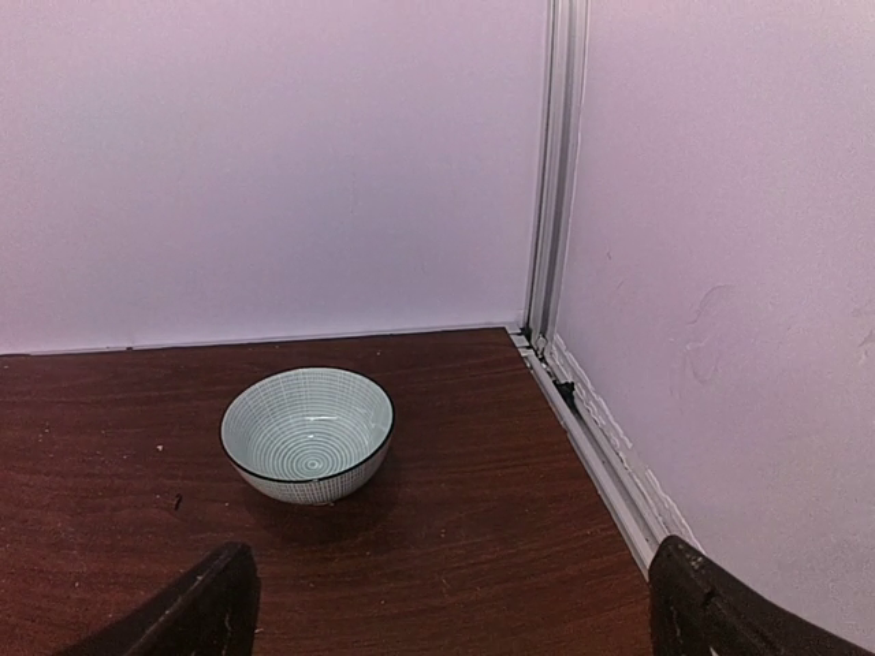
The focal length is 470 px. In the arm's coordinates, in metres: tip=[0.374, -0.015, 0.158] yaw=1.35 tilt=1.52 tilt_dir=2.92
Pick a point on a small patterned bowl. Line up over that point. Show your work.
Small patterned bowl: at (308, 435)
Going straight down, the gripper lands: below the image
Gap right in the image: about -0.096 m
Gap up in the image: about 0.182 m
Image right, in the arm's axes = (cos(yaw), sin(yaw)) = (cos(1.35), sin(1.35)) = (0.219, 0.976)
Image up, in the arm's axes = (-sin(yaw), cos(yaw)) = (-0.976, 0.219)
Move = gap right * image right + gap up * image up = -0.096 * (0.219, 0.976) + 0.182 * (-0.976, 0.219) = (-0.199, -0.054) m
Goal = tip + move = (0.374, -0.015) + (-0.199, -0.054) = (0.175, -0.069) m
Length of the move = sqrt((-0.199)^2 + (-0.054)^2) = 0.206 m
Lined up already (within 0.02 m)? 0.206 >= 0.02, so no
